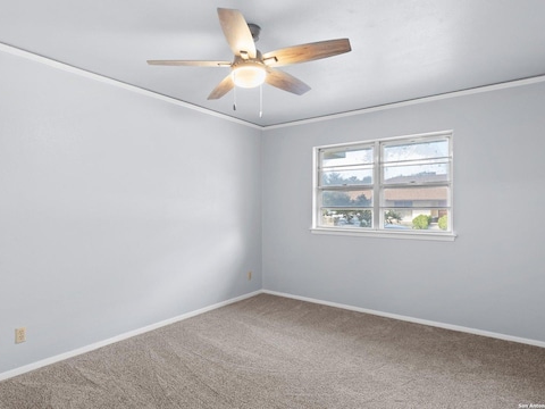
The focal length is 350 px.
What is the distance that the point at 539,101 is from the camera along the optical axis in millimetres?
3494

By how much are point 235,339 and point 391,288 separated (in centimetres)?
195

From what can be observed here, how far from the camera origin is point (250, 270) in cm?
503

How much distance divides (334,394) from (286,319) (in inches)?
62.2

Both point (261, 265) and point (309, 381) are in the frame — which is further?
point (261, 265)

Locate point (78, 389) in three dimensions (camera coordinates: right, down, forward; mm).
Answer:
(-1388, 1322, 2384)

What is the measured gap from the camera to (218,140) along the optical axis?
447 centimetres

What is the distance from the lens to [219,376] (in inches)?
106

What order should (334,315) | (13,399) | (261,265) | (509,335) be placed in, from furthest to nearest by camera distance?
(261,265), (334,315), (509,335), (13,399)

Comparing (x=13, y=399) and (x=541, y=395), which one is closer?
(x=13, y=399)

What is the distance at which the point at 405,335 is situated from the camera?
3698 millimetres

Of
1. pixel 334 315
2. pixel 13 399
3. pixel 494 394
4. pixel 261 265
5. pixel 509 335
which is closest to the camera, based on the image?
pixel 13 399

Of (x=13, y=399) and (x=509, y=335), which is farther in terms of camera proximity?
(x=509, y=335)

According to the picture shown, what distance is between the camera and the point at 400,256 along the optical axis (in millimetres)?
4219

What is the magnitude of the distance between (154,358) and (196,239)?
152cm

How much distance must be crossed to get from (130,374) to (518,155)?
398 cm

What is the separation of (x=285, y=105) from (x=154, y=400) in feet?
10.6

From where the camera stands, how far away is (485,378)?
9.34 ft

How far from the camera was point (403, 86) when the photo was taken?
3.67 metres

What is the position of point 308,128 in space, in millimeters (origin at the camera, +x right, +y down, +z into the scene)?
(470, -1030, 4859)

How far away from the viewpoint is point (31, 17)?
211 cm

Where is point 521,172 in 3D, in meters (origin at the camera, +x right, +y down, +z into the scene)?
(2.33, -0.31, 3.57)

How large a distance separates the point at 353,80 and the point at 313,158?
1.55m
